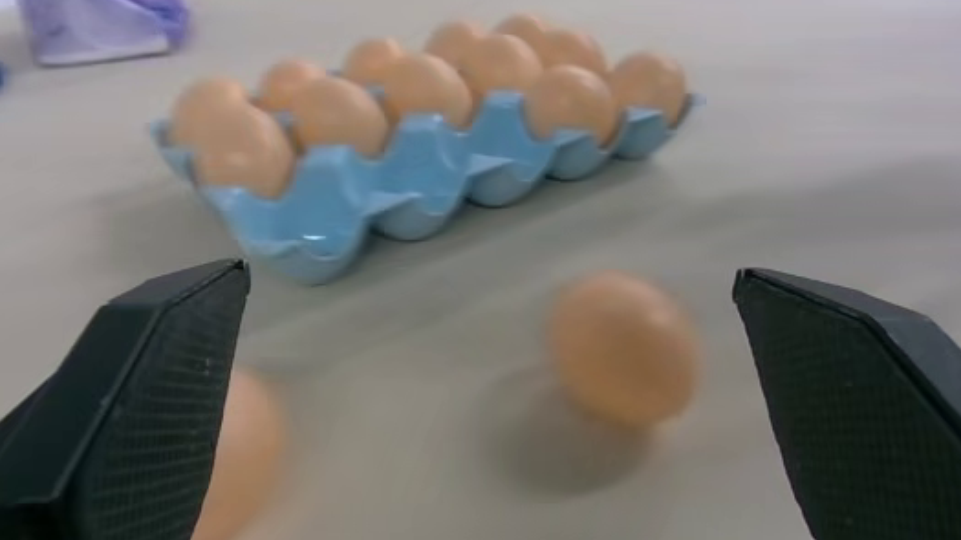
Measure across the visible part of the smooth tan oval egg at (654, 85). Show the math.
Real size ≈ 3.8 cm
Opposite edges: (613, 71), (688, 98)
Size in the image = sqrt((688 - 613)^2 + (98 - 71)^2) = 80 px
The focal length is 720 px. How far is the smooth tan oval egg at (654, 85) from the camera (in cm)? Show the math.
Distance from the camera = focal length * real size / size in the image = 720 * 3.8 / 80 = 34.2 cm
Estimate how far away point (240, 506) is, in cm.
17.2
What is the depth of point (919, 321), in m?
0.075
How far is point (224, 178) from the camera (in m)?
0.280
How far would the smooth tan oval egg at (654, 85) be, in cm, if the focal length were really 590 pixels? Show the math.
Distance from the camera = focal length * real size / size in the image = 590 * 3.8 / 80 = 28.0 cm
